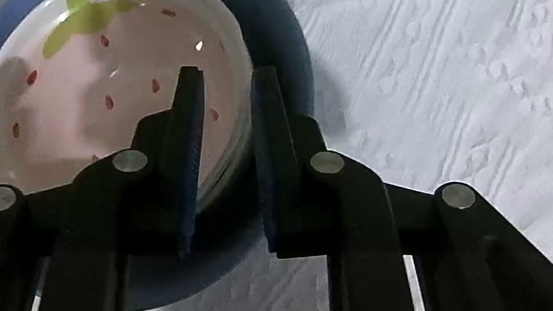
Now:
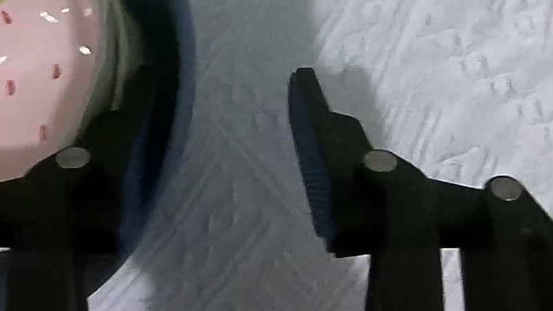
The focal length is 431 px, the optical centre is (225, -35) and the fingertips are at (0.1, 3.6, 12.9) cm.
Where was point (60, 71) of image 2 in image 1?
[158, 86]
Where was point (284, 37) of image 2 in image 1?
[341, 51]
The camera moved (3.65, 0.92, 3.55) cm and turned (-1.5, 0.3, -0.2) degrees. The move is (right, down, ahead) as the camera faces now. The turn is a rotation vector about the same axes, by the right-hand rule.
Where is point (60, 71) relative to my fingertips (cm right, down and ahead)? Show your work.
Same point in image 1: (158, 86)
Lens distortion: too large to triangulate
Estimated depth ≈ 17.0 cm
Right of the camera ≈ -7.0 cm
Down from the camera ≈ 4.5 cm
From the fingertips = (right, down, depth) - fingertips = (-7.0, 4.5, 17.0) - (0.1, 3.6, 12.9) = (-7.1, 0.9, 4.1) cm
Between the fingers? no
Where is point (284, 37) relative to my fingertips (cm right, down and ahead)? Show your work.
Same point in image 1: (341, 51)
Lens distortion: too large to triangulate
Estimated depth ≈ 19.4 cm
Right of the camera = (x - centre x) * depth / focal length = (284 - 225) * 19.4 / 431 = 2.7 cm
Down from the camera = (y - centre y) * depth / focal length = (37 - (-35)) * 19.4 / 431 = 3.2 cm
From the fingertips = (right, down, depth) - fingertips = (2.7, 3.2, 19.4) - (0.1, 3.6, 12.9) = (2.6, -0.4, 6.5) cm
Between the fingers? no
